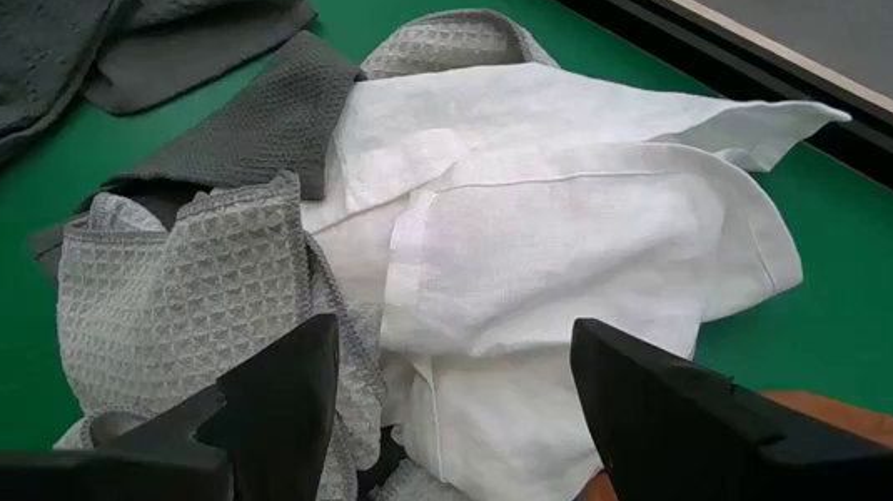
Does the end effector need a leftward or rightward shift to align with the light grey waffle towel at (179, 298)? Left.
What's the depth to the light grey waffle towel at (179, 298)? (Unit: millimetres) 195 mm.
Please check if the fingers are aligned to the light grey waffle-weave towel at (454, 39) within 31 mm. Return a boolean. False
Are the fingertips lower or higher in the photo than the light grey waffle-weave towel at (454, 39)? Lower.
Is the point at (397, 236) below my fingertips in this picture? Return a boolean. False.
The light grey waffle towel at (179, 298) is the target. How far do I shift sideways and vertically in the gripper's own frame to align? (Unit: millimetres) 93 mm to the left, 30 mm down.
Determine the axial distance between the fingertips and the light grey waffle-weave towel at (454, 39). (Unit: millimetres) 190 mm.
